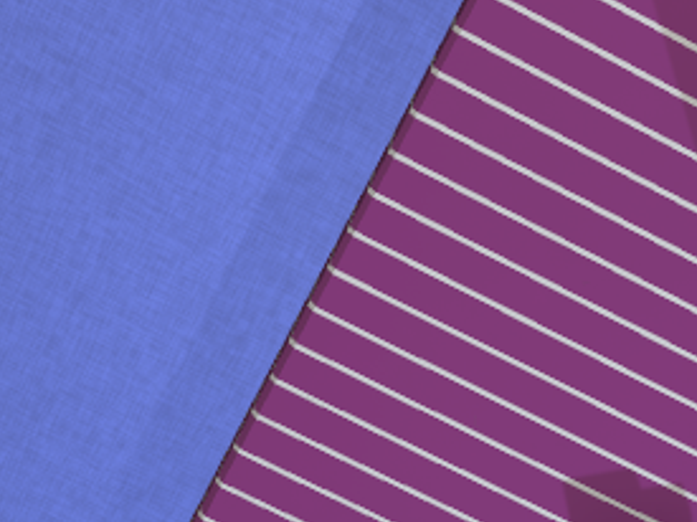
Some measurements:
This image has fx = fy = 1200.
1. Depth of the spot at pixel 581,277 from the viewer (centimetres)?
33.1 centimeters
2. Ranking the spot at pixel 6,21 and the spot at pixel 581,368 by distance from the camera, which comes out farther?
The spot at pixel 6,21
3. For this image, is the camera closer to the spot at pixel 449,193 or not, when compared with the spot at pixel 11,305?
Yes
4. How much distance separates the camera from the spot at pixel 665,444 (centimetres)?
34.4 centimeters
